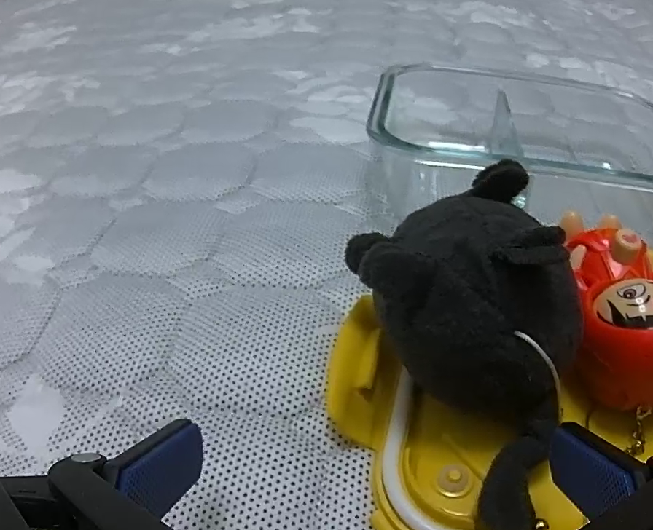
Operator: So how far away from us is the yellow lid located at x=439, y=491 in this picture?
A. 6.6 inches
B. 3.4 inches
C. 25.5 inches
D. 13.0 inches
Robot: A
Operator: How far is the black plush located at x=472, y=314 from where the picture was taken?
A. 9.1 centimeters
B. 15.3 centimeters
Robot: B
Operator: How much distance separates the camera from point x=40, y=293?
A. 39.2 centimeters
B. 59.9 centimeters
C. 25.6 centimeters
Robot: C
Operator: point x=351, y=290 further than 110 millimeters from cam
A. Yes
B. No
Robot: A
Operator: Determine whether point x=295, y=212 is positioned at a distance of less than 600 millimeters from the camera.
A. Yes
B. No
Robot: A
